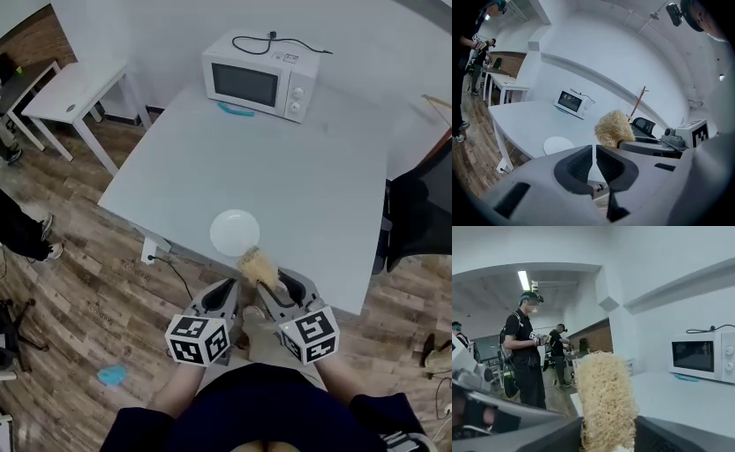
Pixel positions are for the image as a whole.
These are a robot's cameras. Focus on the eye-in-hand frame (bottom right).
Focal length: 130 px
Q1. Tell me how far into the scene the scrubber at pixel (x=604, y=401) sits, measured from the camera.
A: 8.4 inches
B: 1.7 inches
C: 3.8 inches
D: 0.8 inches
A1. C

Q2. Does point (x=598, y=377) sit beyond the 2 inches mark from the camera?
A: No
B: Yes
A2. B

Q3. What depth would a depth sensor at the camera report for point (x=678, y=412)?
A: 2.1 inches
B: 13.9 inches
C: 3.9 inches
D: 7.4 inches
A3. B

